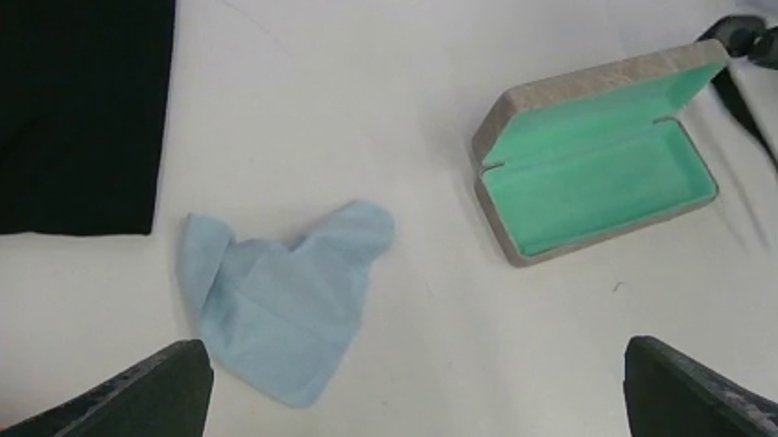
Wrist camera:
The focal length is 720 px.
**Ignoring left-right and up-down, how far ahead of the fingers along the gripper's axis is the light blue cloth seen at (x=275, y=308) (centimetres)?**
Approx. 14.7cm

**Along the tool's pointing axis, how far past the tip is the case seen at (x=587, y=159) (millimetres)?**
Approx. 276mm

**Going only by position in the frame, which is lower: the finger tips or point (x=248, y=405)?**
Point (x=248, y=405)

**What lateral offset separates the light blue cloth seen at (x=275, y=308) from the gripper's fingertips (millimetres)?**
Left 77mm

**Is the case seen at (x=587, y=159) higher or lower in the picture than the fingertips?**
Higher

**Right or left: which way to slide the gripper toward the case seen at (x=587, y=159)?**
Right

